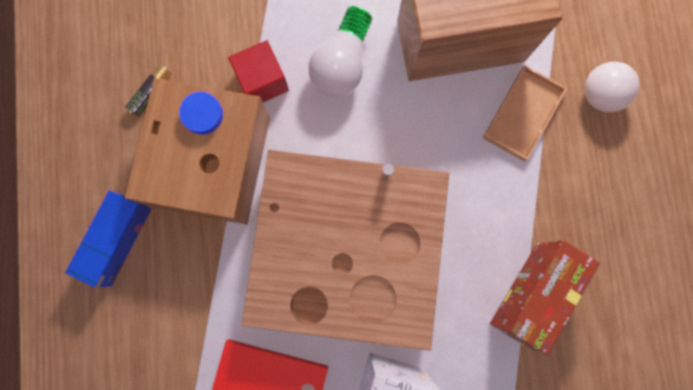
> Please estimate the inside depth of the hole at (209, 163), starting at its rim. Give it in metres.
0.020
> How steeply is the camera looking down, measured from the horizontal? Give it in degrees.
82
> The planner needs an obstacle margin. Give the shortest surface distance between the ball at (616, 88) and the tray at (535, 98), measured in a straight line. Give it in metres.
0.014
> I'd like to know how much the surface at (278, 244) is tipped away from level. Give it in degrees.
0
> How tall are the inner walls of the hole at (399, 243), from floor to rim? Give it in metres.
0.006
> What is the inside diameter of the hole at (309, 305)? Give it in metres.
0.029
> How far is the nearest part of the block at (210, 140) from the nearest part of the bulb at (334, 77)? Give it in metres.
0.046
